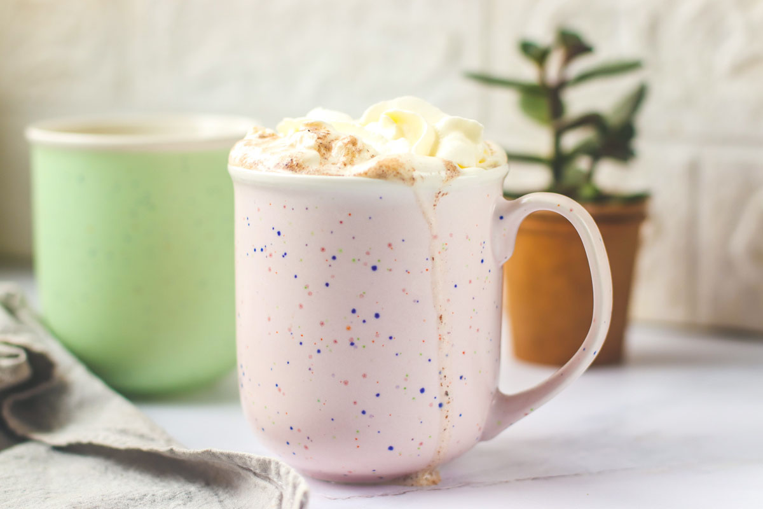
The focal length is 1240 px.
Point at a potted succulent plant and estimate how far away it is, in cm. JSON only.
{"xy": [571, 170], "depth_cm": 53.4}
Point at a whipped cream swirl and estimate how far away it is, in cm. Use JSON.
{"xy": [371, 142], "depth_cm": 40.2}
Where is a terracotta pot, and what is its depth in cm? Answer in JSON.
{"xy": [568, 284], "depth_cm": 52.8}
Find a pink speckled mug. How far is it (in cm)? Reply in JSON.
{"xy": [384, 318], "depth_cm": 38.6}
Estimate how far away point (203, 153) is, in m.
0.48
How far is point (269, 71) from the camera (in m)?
0.66
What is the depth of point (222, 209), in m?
0.49
